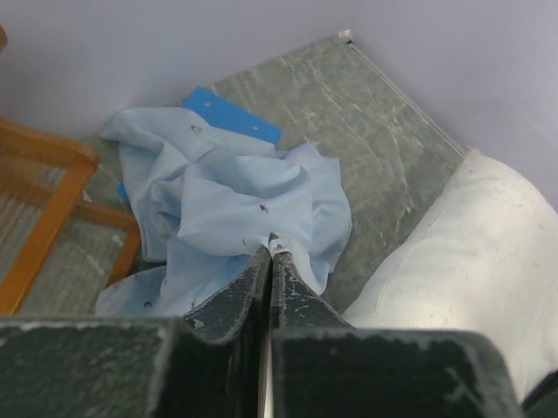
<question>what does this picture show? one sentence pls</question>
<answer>A dark gripper reaching over a crumpled light blue cloth, with a wooden frame to the left and a bulky off-white object to the right.</answer>
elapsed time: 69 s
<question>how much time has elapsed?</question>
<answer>69 seconds have elapsed.</answer>
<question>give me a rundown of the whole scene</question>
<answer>A crumpled light blue cloth lies on a greyish floor or surface in a corner between pale walls, with a flat bright blue item partly behind it. There's an orange-brown wooden frame on the left and a pale, cream-coloured rounded thing on the right. The dark gripper comes in from the bottom, with its tips over the cloth.</answer>
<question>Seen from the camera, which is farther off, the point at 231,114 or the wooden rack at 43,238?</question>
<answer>point at 231,114</answer>
